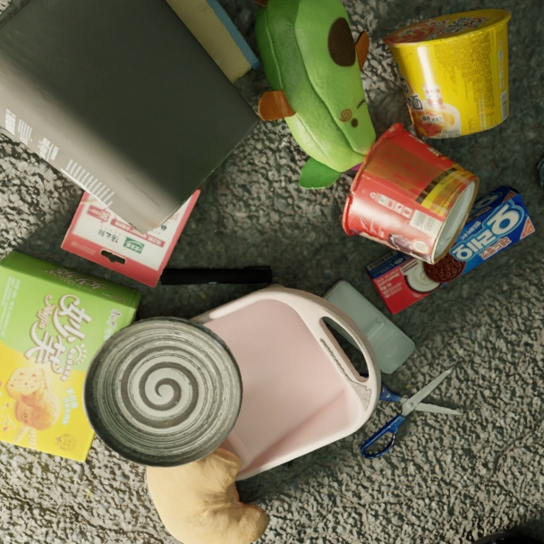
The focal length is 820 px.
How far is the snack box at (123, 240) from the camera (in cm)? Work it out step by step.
Opposite edges: (196, 190), (153, 287)
Actual span parallel to the image plane ~ 12.1 cm
Apparent span = sqrt((196 - 153)**2 + (287 - 190)**2) = 106 px
Depth = focal length * actual span / apparent span = 820 * 12.1 / 106 = 93.6 cm
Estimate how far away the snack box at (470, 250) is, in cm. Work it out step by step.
Opposite edges: (377, 292), (525, 204)
Actual span parallel to the image plane ~ 21.0 cm
Apparent span = sqrt((525 - 377)**2 + (292 - 204)**2) = 172 px
Depth = focal length * actual span / apparent span = 820 * 21.0 / 172 = 100.1 cm
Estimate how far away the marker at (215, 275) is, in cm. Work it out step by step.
Opposite edges: (160, 276), (272, 274)
Actual span parallel to the image plane ~ 13.4 cm
Apparent span = sqrt((272 - 160)**2 + (276 - 274)**2) = 112 px
Depth = focal length * actual span / apparent span = 820 * 13.4 / 112 = 98.1 cm
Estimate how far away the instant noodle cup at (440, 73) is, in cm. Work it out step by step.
Opposite edges: (447, 14), (447, 137)
Actual span parallel to the image plane ~ 13.6 cm
Apparent span = 137 - 14 = 123 px
Depth = focal length * actual span / apparent span = 820 * 13.6 / 123 = 90.7 cm
